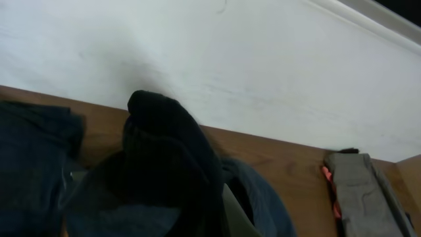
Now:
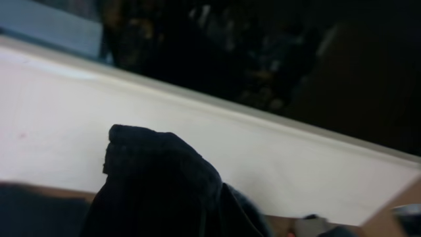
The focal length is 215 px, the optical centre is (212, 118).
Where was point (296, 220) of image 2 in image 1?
[331, 154]
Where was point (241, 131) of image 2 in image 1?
[316, 25]
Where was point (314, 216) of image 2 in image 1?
[355, 151]
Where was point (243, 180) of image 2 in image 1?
[288, 102]
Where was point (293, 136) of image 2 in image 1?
[396, 43]
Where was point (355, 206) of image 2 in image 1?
[409, 144]
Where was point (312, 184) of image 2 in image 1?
[375, 116]
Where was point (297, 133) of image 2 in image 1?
[405, 39]
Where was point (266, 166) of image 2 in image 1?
[329, 86]
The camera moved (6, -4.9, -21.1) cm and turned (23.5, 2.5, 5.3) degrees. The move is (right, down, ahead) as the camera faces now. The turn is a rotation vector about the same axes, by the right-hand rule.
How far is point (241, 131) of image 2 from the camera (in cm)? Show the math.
Match in image 1: (316, 25)
Lens distortion: small
Corrected for the turn = (316, 25) rotated by (-23.5, -2.5, -5.3) degrees = (292, 111)
Shift in x = 292 - 241 = 51 px
Pixels from centre = 292 - 212 = 80 px
Depth = (focal length * move right - pixels from centre * move ahead) / shift = (215 * 6 - 80 * (-21.1)) / 51 = (1290 - (-1688)) / 51 = 2978 / 51 = 58.4 cm
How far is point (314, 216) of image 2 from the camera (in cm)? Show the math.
Match in image 1: (355, 151)
Lens distortion: small
Corrected for the turn = (355, 151) rotated by (-23.5, -2.5, -5.3) degrees = (369, 235)
Shift in x = 369 - 314 = 55 px
Pixels from centre = 369 - 212 = 157 px
Depth = (focal length * move right - pixels from centre * move ahead) / shift = (215 * 6 - 157 * (-21.1)) / 55 = (1290 - (-3312.7)) / 55 = 4602.7 / 55 = 83.7 cm
